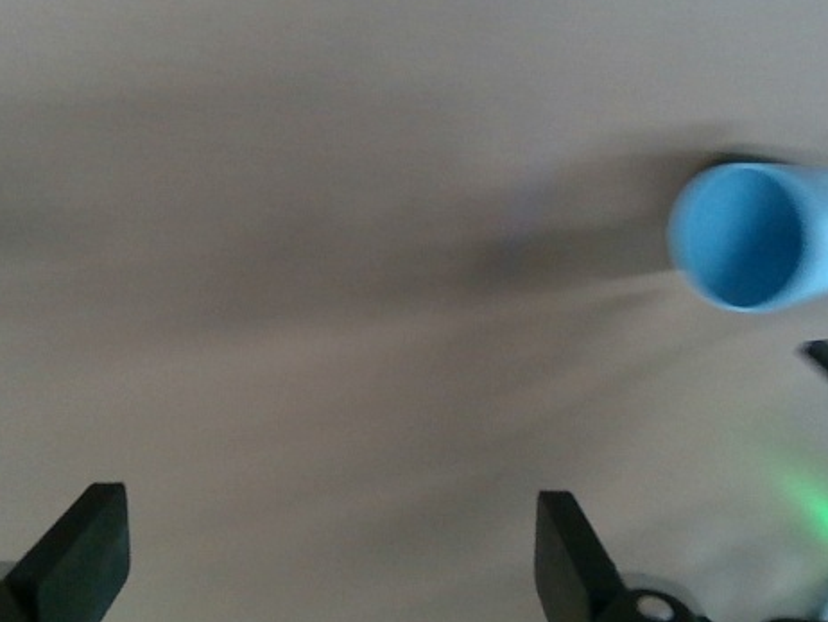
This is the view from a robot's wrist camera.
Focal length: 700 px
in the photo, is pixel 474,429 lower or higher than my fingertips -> Pixel 474,429 is higher in the photo.
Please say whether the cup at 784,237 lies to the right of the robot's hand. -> Yep.
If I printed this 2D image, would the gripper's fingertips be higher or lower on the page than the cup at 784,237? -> The gripper's fingertips are lower in the 2D image.
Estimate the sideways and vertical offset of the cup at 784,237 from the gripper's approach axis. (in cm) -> You'd move 23.8 centimetres right and 5.8 centimetres up.
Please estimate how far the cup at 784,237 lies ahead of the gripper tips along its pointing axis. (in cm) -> 22.8 centimetres along the approach axis.
